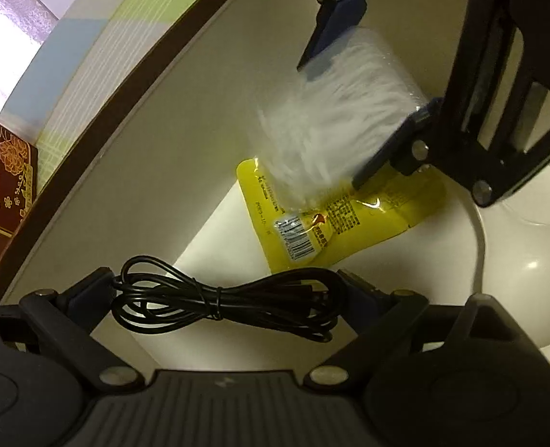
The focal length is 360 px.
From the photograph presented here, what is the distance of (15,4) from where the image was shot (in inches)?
33.14

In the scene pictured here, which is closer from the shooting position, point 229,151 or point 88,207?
point 88,207

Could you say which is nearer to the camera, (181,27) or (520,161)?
(520,161)

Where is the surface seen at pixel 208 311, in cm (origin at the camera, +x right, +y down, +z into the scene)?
(-2.5, 3.5, 13.7)

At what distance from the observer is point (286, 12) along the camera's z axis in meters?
0.17

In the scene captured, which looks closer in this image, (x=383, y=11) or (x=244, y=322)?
(x=244, y=322)

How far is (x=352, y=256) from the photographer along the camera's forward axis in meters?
0.20

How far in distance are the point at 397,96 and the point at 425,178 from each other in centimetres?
7.2

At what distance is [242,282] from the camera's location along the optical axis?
211 millimetres

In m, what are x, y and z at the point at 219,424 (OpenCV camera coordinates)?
(-0.008, 0.032, 0.050)

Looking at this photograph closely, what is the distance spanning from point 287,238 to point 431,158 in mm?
102

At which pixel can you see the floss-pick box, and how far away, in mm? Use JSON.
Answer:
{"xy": [337, 130], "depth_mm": 154}

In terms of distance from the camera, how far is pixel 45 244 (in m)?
0.13

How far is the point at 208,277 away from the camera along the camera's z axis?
217 millimetres

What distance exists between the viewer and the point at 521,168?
81 mm

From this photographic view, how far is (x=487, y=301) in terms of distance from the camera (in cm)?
8.9

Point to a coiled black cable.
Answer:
(226, 301)

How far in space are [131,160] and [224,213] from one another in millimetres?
87

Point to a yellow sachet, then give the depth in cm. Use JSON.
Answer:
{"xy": [332, 220], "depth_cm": 19.8}

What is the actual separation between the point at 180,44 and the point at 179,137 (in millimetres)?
46
